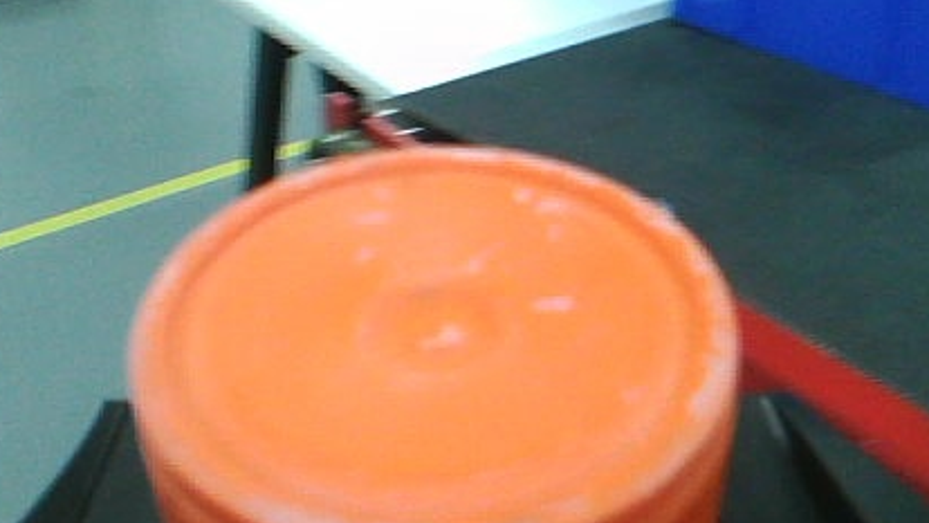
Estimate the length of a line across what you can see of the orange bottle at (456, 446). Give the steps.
True size ≈ 4.3 cm
Endpoints: (140, 446), (730, 446)
Apparent size = 730 − 140 = 590 px
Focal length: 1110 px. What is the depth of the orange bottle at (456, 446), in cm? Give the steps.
Depth = focal length × true size / apparent size = 1110 × 4.3 / 590 = 8.1 cm
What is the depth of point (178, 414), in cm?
8.1
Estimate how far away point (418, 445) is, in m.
0.08
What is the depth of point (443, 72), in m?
1.04
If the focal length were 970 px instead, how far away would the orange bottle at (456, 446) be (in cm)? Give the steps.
Depth = focal length × true size / apparent size = 970 × 4.3 / 590 = 7.1 cm
